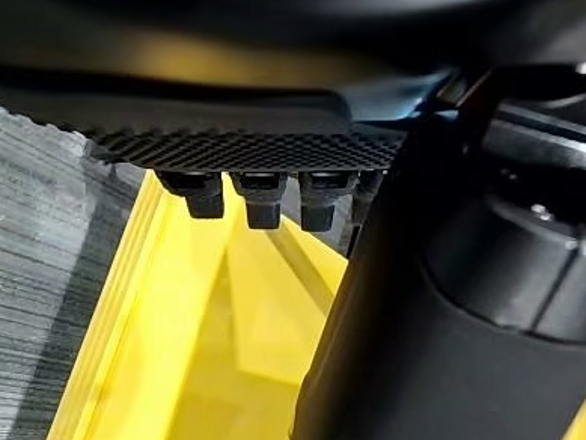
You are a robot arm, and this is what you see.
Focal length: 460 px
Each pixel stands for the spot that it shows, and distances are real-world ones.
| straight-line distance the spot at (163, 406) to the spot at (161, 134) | 40.3 centimetres |
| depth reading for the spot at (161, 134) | 7.9 centimetres |
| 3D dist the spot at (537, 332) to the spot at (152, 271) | 39.2 centimetres |
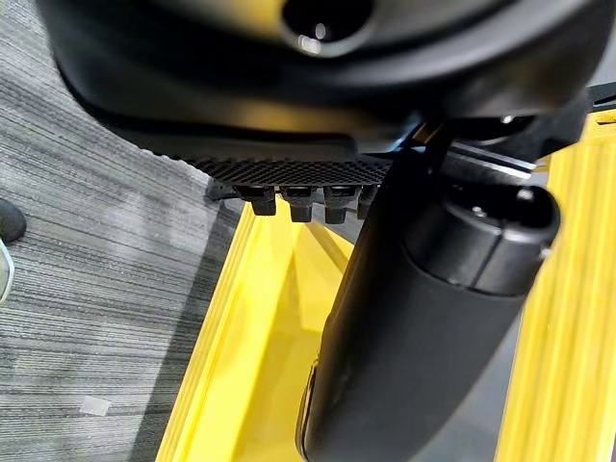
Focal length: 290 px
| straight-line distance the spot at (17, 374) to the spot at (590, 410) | 65.6 centimetres |
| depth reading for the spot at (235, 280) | 41.4 centimetres |
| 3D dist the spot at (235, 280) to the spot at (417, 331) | 38.1 centimetres |
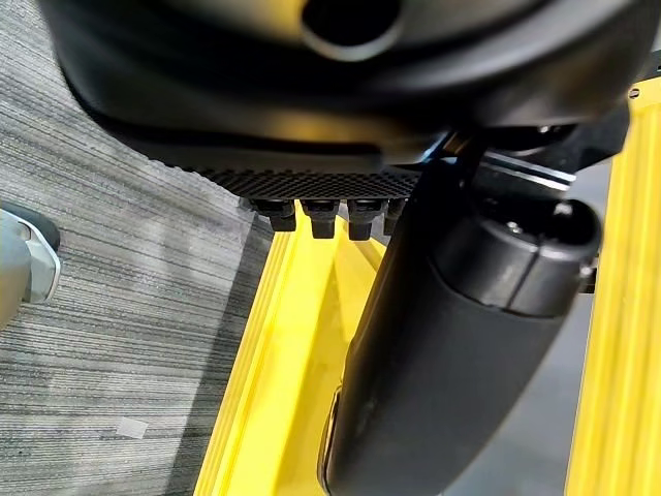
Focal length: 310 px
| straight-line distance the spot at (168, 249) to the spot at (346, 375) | 51.9 centimetres |
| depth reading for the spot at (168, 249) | 50.9 centimetres |
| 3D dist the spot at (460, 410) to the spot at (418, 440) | 1.4 centimetres |
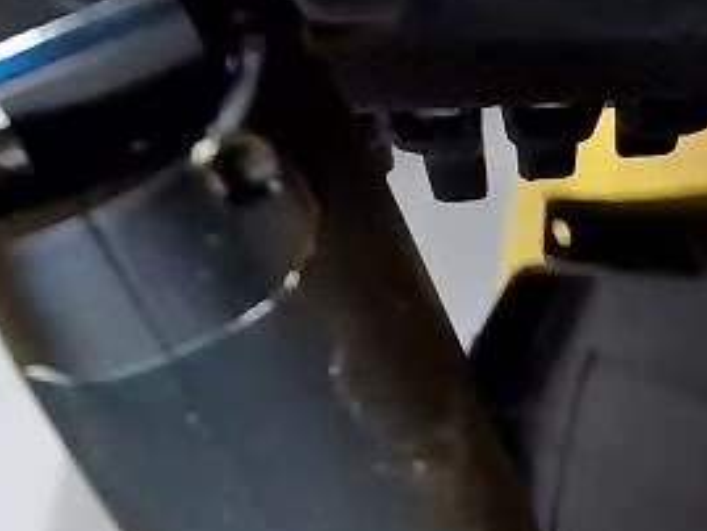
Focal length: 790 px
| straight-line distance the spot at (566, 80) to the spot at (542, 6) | 1.4 centimetres |
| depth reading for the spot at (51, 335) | 5.1 centimetres |
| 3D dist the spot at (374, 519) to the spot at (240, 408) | 1.3 centimetres |
